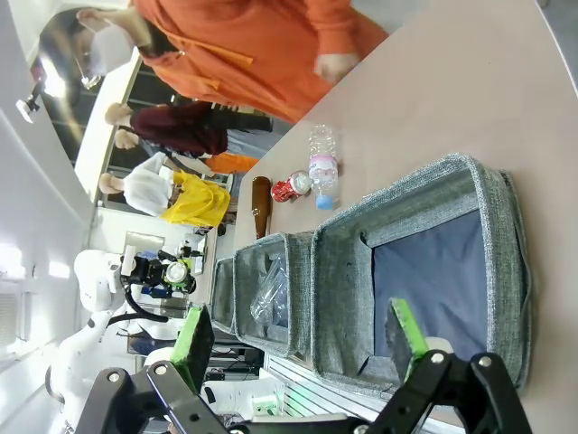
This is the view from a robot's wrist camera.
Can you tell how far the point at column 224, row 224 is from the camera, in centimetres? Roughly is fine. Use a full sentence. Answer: The depth of the point at column 224, row 224 is 290 cm.
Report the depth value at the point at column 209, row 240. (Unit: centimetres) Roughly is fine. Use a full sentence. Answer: In camera coordinates, the point at column 209, row 240 has a depth of 253 cm.
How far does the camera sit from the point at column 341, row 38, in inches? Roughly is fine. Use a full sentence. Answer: Along the camera's viewing axis, the point at column 341, row 38 is 23 in out.
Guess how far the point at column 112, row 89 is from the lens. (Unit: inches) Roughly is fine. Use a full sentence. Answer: Looking through the camera, the point at column 112, row 89 is about 201 in away.
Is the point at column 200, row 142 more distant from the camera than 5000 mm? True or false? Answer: False.
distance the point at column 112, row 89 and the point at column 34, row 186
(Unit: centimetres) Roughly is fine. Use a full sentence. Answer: The estimated distance from the point at column 34, row 186 to the point at column 112, row 89 is 333 cm.
